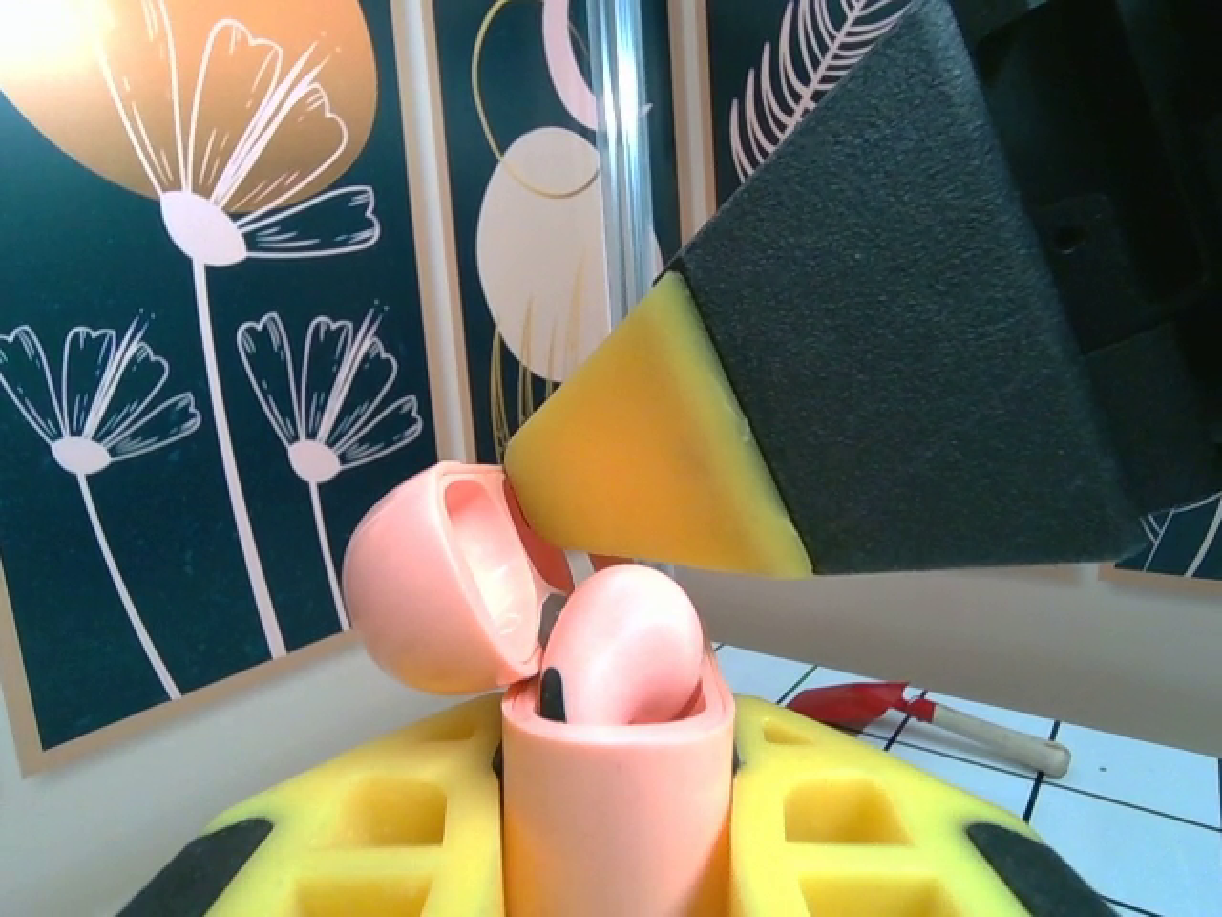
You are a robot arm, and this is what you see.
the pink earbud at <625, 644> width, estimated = 1.5 centimetres
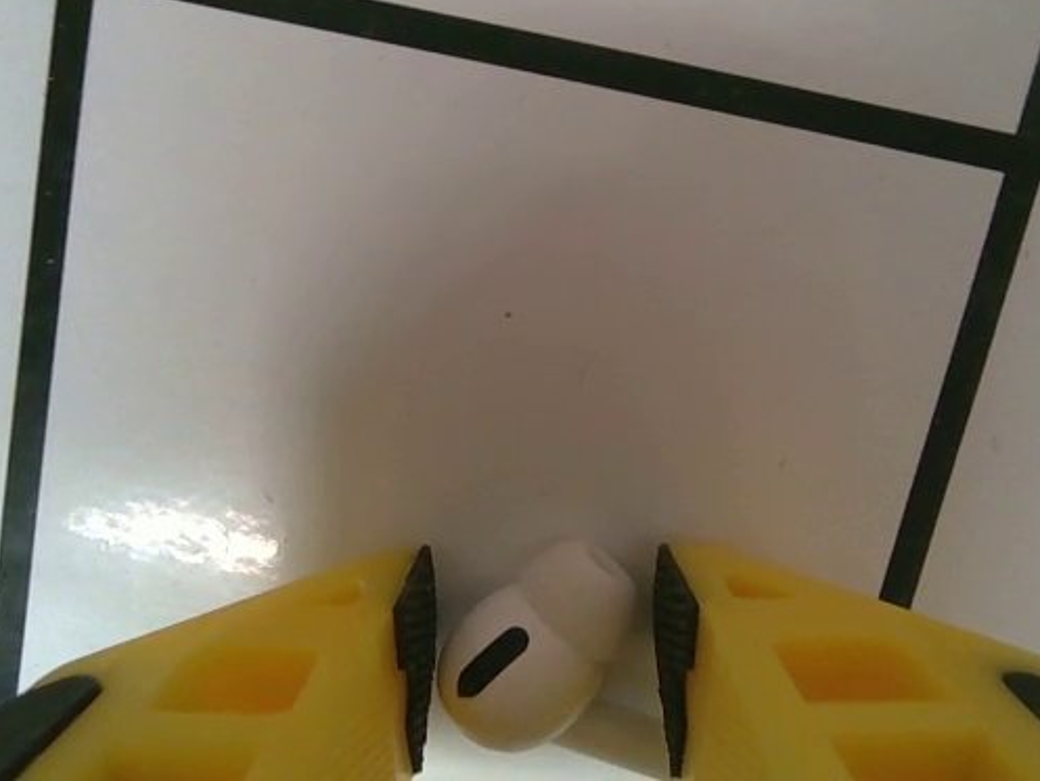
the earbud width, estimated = 1.5 centimetres
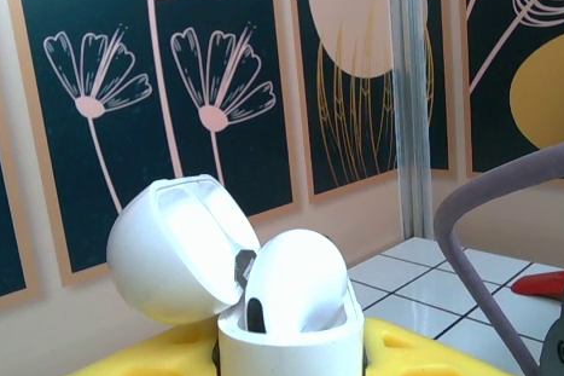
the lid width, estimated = 2.5 centimetres
